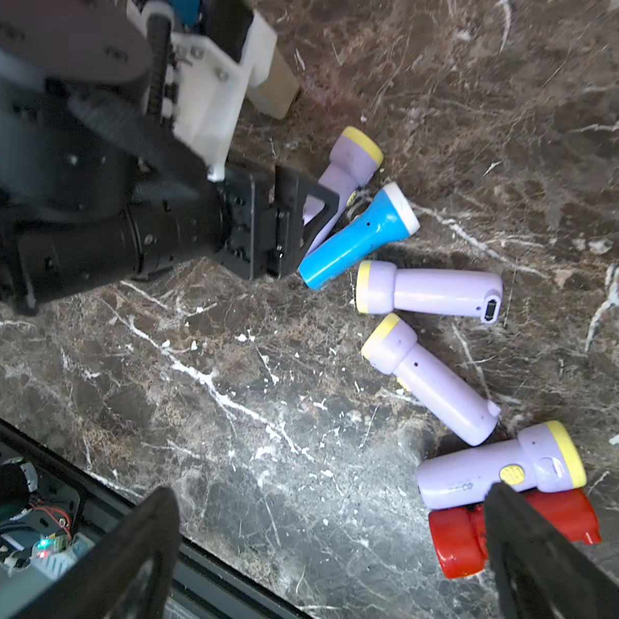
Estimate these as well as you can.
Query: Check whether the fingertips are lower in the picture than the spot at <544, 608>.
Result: No.
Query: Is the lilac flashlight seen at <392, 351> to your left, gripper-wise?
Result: No.
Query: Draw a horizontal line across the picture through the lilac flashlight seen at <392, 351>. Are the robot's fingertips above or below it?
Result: Below.
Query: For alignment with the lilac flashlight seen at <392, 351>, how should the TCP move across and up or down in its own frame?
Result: Right by 5.0cm and down by 7.3cm.
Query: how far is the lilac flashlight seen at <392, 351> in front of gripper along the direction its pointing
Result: 18.3cm.
